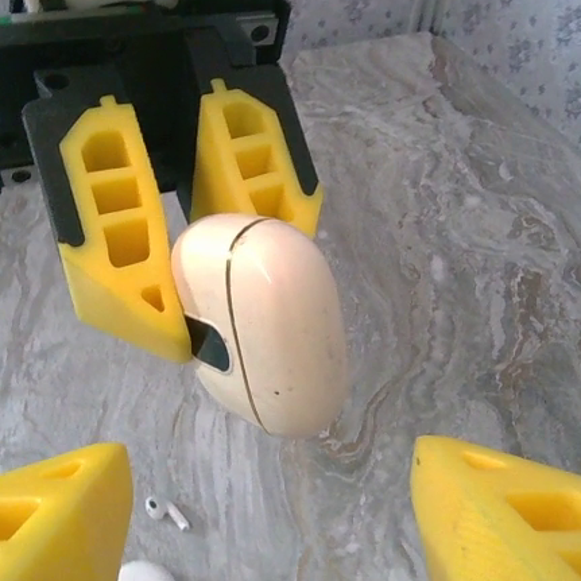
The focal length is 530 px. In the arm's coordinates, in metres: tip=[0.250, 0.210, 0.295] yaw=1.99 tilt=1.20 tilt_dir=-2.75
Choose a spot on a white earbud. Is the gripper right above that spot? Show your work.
White earbud: at (154, 507)
Where the gripper would land: below the picture
Gap right in the picture ≈ -0.062 m
Gap up in the picture ≈ 0.081 m
Picture right, in the arm's axes = (cos(yaw), sin(yaw)) = (cos(1.99), sin(1.99)) = (-0.407, 0.913)
Picture up, in the arm's axes = (-sin(yaw), cos(yaw)) = (-0.913, -0.407)
Move = gap right * picture right + gap up * picture up = -0.062 * (-0.407, 0.913) + 0.081 * (-0.913, -0.407) = (-0.049, -0.090) m
New position = tip + move = (0.250, 0.210) + (-0.049, -0.090) = (0.201, 0.120) m
Length of the move = sqrt((-0.049)^2 + (-0.090)^2) = 0.102 m
Lined up (within 0.02 m)? 0.102 >= 0.02, so no
